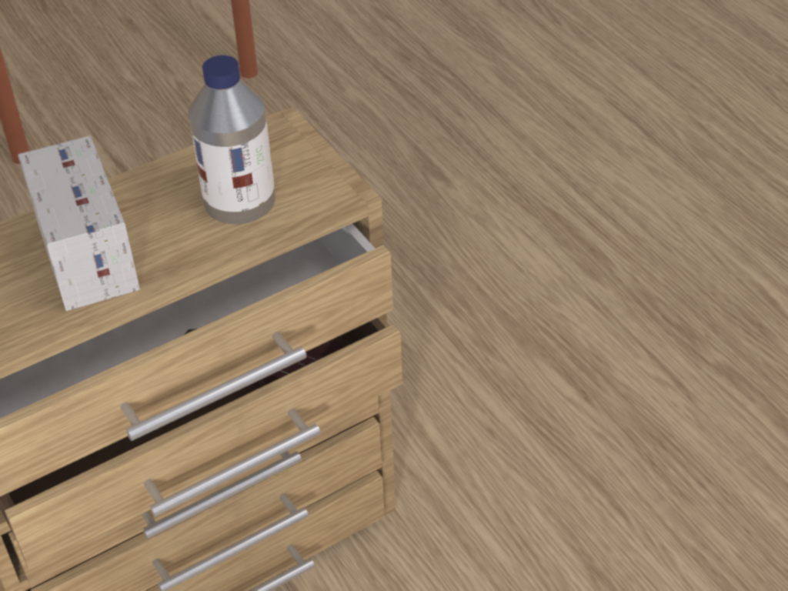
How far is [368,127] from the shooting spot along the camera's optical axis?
2.054 m

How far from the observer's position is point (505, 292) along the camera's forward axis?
180.2 centimetres

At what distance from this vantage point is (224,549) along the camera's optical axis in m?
1.352

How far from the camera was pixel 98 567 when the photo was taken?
1.305m

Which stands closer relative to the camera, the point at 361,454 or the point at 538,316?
the point at 361,454

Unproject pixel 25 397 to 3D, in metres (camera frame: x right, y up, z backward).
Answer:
(-0.321, -0.089, -1.188)

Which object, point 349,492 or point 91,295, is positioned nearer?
point 91,295

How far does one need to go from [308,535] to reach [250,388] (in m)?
0.241

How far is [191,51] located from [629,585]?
1167 mm

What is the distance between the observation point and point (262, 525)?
141.2cm

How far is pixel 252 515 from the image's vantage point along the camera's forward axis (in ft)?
4.569

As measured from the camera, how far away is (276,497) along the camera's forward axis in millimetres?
1397

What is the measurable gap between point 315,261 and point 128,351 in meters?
0.198

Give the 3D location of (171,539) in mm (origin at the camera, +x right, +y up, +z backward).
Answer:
(-218, -240, -1343)

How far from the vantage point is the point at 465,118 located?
2062mm

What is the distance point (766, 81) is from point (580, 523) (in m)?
0.894

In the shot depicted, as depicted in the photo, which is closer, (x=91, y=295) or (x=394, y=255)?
(x=91, y=295)
